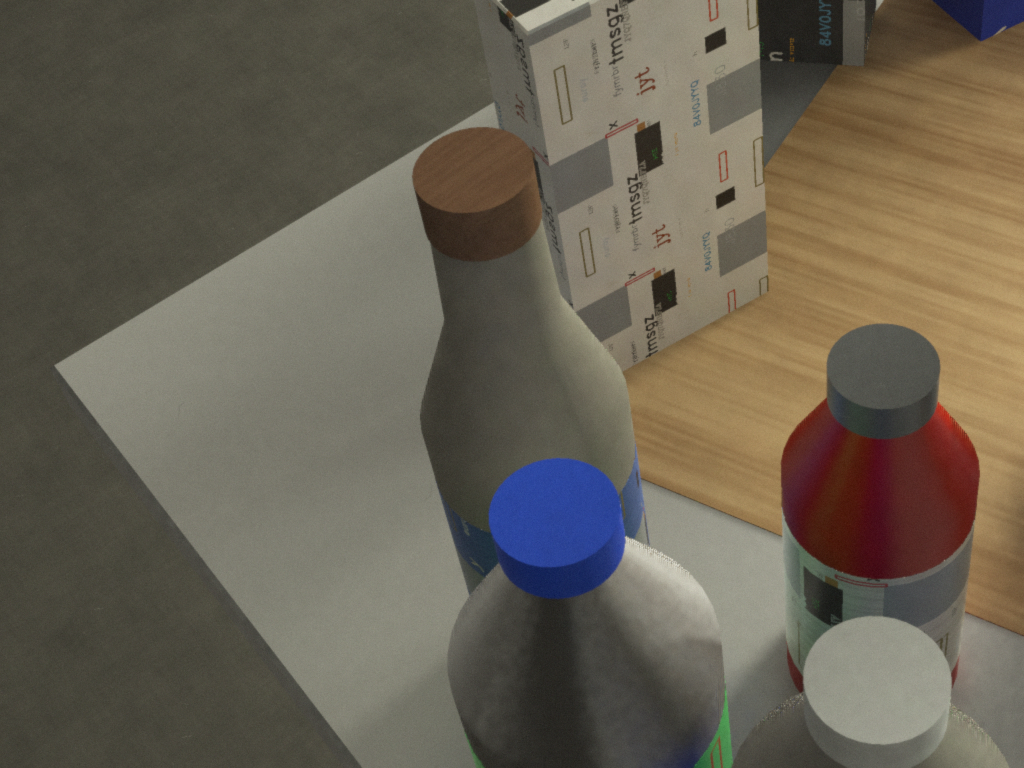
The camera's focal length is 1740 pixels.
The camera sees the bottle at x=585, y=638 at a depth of 40.3 centimeters.
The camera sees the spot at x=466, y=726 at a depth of 43.5 centimeters.
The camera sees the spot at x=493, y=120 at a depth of 78.0 centimeters.
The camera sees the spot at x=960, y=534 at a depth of 49.5 centimeters.
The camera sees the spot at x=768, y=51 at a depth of 77.4 centimeters.
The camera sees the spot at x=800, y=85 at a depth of 76.6 centimeters.
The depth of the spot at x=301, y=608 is 62.8 centimeters.
